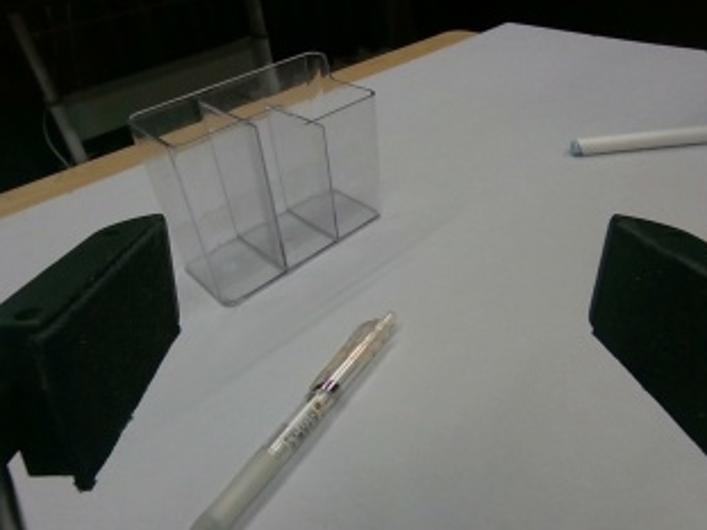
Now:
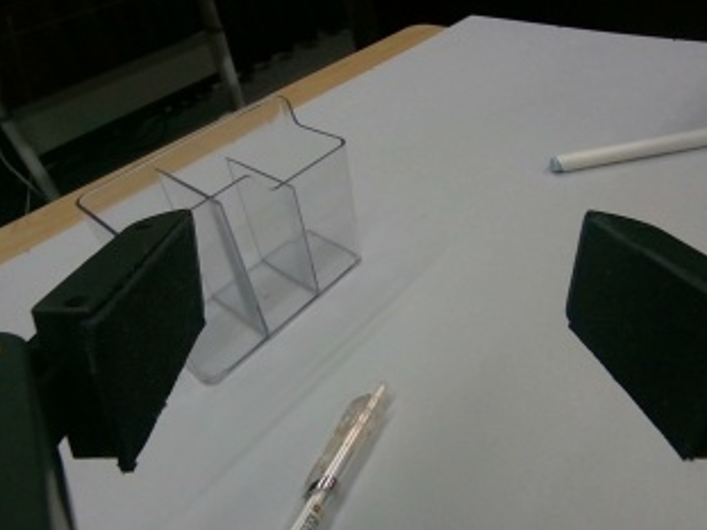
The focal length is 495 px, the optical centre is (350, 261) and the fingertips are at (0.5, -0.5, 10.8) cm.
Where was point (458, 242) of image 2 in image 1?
[475, 207]
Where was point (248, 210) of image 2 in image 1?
[281, 168]
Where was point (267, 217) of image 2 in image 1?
[297, 176]
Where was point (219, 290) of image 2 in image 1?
[246, 230]
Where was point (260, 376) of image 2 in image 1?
[276, 304]
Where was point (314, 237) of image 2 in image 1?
[339, 195]
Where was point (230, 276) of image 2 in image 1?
[260, 218]
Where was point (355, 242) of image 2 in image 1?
[377, 201]
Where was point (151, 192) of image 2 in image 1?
[193, 127]
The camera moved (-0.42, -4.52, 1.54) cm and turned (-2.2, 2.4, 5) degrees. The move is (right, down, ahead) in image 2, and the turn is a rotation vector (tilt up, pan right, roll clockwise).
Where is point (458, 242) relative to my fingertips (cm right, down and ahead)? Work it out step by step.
Same point in image 1: (475, 207)
Lens distortion: small
Without the rotation = (475, 207) rotated by (2.2, -2.4, -5) degrees = (448, 179)
Parallax in y = 179 - 242 = -63 px
Pixels from centre = 179 - 261 = -82 px
Depth = (focal length * move down - pixels from centre * move ahead) / parallax = (495 * (-4.52) - (-82) * 1.54) / (-63) = (-2237.4 - (-126.28)) / (-63) = -2111.12 / (-63) = 33.5 cm
Right of the camera = (x - centre x) * depth / focal length = (458 - 350) * 33.5 / 495 = 7.3 cm
Down from the camera = (y - centre y) * depth / focal length = (242 - 261) * 33.5 / 495 = -1.3 cm
Offset = (right, down, depth) - fingertips = (7.3, -1.3, 33.5) - (0.5, -0.5, 10.8) = (6.8, -0.8, 22.7) cm
Between the fingers? no
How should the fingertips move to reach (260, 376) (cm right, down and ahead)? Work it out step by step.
Same point in image 1: (276, 304)
Lens distortion: small
Without the rotation = (276, 304) rotated by (2.2, -2.4, -5) degrees = (258, 292)
Parallax in y = 292 - 376 = -84 px
Pixels from centre = 292 - 261 = 31 px
Depth = (focal length * move down - pixels from centre * move ahead) / parallax = (495 * (-4.52) - 31 * 1.54) / (-84) = (-2237.4 - 47.74) / (-84) = -2285.14 / (-84) = 27.2 cm
Right of the camera = (x - centre x) * depth / focal length = (260 - 350) * 27.2 / 495 = -4.9 cm
Down from the camera = (y - centre y) * depth / focal length = (376 - 261) * 27.2 / 495 = 6.3 cm
Offset = (right, down, depth) - fingertips = (-4.9, 6.3, 27.2) - (0.5, -0.5, 10.8) = (-5.4, 6.8, 16.4) cm
Between the fingers? no
